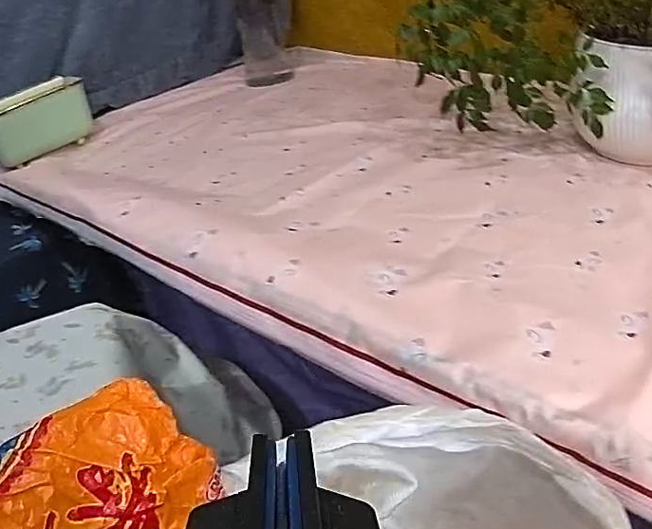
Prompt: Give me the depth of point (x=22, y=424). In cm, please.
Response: 41.0 centimetres

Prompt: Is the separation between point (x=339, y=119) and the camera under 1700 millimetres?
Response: yes

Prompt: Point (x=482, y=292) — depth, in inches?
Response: 16.6 inches

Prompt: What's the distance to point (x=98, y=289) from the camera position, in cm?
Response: 90.7 centimetres

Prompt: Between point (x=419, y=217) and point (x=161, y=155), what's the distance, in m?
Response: 0.459 metres

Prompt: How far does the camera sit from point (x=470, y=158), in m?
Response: 0.645 metres

